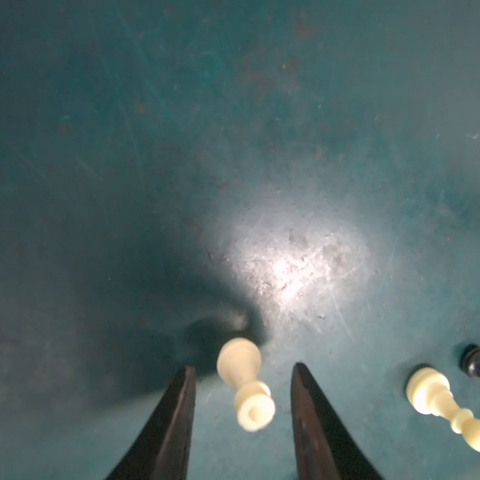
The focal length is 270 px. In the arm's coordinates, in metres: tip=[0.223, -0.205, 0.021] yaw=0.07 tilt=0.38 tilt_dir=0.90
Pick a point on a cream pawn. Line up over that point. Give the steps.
Cream pawn: pixel (245, 384)
Going straight down, the gripper lands at: (242, 386)
Offset right in the image ≈ -0.001 m
Offset up in the image ≈ 0.006 m
Image right, in the arm's axes = (cos(yaw), sin(yaw)) = (cos(0.07), sin(0.07)) = (0.998, 0.070)
Image up, in the arm's axes = (-sin(yaw), cos(yaw)) = (-0.070, 0.998)
Move = offset right × image right + offset up × image up = -0.001 × (0.998, 0.070) + 0.006 × (-0.070, 0.998) = (-0.001, 0.006) m
Goal = tip + move = (0.223, -0.205) + (-0.001, 0.006) = (0.222, -0.199) m
Distance to move = √((-0.001)² + 0.006²) = 0.006 m
Lined up already (within 0.02 m)? 0.006 < 0.02, so yes
